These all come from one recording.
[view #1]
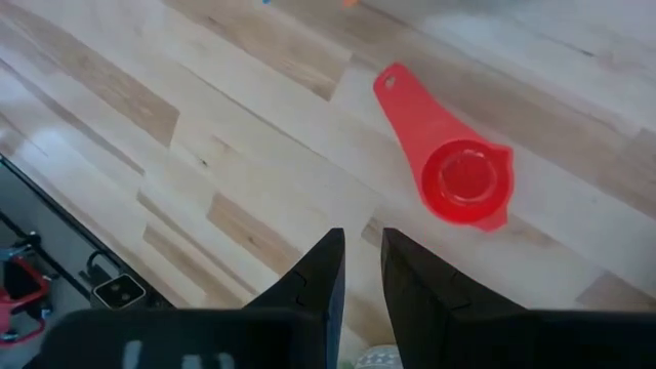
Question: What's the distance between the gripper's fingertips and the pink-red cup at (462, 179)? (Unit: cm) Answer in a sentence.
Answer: Right now, the pink-red cup at (462, 179) is 16.3 cm from the gripper tips.

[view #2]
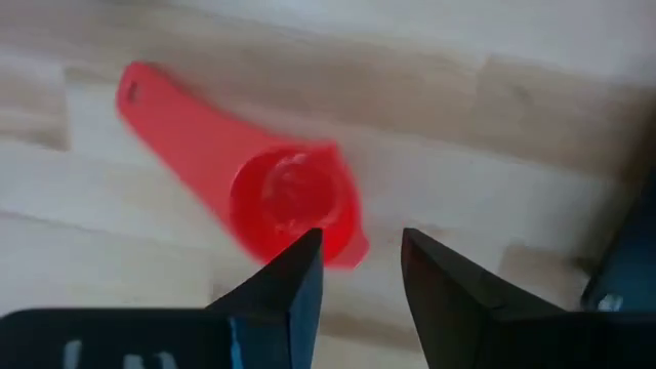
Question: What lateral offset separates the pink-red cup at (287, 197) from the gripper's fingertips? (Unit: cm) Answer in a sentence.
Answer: The left-right offset of the pink-red cup at (287, 197) with respect to the end effector is 3.3 cm left.

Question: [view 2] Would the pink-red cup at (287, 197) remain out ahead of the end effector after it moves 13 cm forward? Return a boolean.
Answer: false

